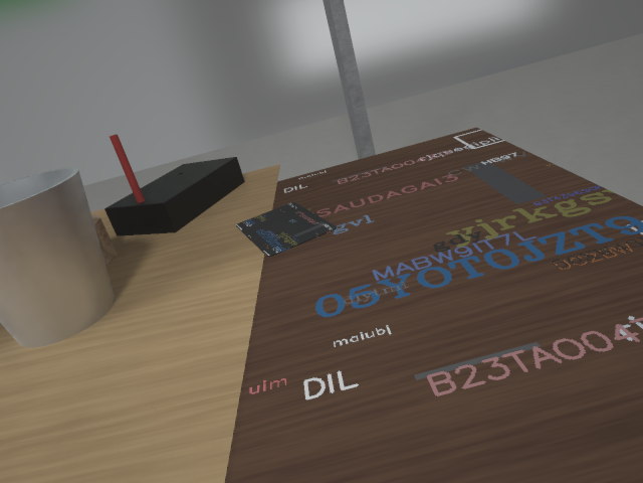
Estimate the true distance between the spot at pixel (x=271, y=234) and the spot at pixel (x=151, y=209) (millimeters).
128
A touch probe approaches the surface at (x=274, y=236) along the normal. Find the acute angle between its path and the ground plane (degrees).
90
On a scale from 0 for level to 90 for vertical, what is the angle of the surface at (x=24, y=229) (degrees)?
81
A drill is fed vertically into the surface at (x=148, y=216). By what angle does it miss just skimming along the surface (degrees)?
0
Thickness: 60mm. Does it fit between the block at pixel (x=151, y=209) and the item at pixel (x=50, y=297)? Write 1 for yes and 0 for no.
1
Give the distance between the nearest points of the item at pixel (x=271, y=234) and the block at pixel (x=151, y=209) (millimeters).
60
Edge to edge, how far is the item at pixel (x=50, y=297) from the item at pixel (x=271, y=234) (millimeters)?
100
